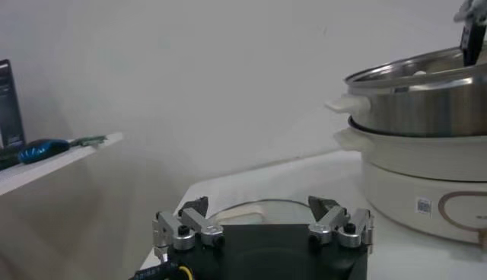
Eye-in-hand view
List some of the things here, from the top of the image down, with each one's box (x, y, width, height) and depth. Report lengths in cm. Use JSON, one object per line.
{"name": "stainless steel steamer pot", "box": [326, 46, 161, 92], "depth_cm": 26.9}
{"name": "white electric cooker", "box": [326, 48, 161, 201], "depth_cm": 29.0}
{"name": "blue computer mouse", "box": [18, 139, 52, 25], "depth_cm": 49.7}

